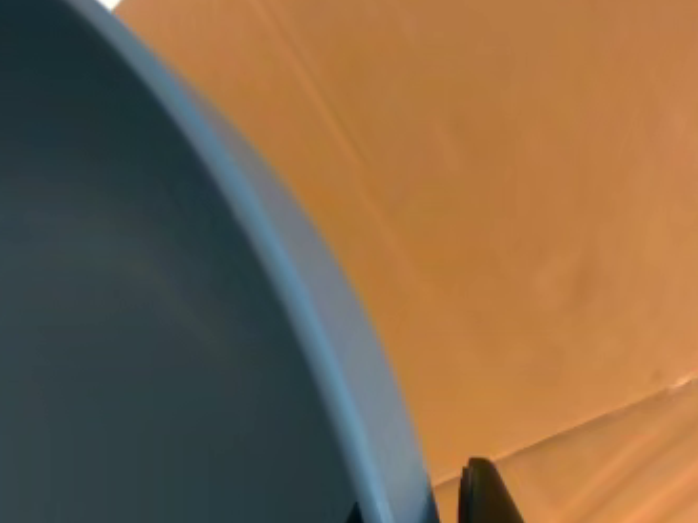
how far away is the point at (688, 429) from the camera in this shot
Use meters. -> roughly 0.380 metres
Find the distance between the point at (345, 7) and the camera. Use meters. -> roughly 0.418 metres
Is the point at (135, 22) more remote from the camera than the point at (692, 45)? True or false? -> true
